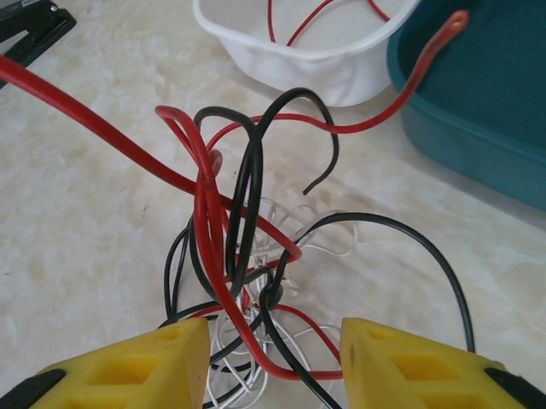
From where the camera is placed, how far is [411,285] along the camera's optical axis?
0.193m

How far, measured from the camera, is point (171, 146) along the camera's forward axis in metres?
0.285

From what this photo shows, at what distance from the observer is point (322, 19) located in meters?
0.283

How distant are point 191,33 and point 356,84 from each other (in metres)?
0.204

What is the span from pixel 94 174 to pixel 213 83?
0.442 ft

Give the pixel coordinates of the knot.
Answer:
[247,273]

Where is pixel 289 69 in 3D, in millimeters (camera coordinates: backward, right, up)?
(-211, 10, 88)

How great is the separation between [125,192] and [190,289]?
10.9 cm

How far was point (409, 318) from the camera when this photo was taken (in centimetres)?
18.7

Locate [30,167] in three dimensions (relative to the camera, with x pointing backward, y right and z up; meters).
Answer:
(-0.329, -0.241, 0.040)

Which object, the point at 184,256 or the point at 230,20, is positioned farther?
the point at 230,20

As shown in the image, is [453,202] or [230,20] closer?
[453,202]

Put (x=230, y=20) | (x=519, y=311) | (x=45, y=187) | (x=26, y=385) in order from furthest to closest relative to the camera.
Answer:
(x=45, y=187) > (x=230, y=20) > (x=519, y=311) > (x=26, y=385)

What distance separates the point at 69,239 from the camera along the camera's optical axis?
0.280 m

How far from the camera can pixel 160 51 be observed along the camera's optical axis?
336 mm

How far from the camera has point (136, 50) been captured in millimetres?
348

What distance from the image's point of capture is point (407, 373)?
2.83 inches

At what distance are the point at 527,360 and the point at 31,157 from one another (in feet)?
1.396
